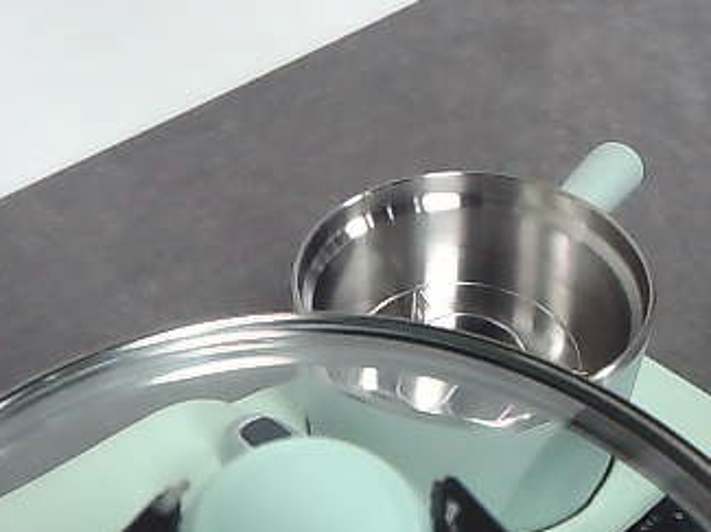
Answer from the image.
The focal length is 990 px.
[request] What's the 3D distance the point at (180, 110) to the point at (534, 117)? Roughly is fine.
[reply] 288 millimeters
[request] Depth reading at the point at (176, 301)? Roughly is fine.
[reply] 645 millimeters
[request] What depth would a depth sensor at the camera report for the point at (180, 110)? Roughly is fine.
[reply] 820 millimeters
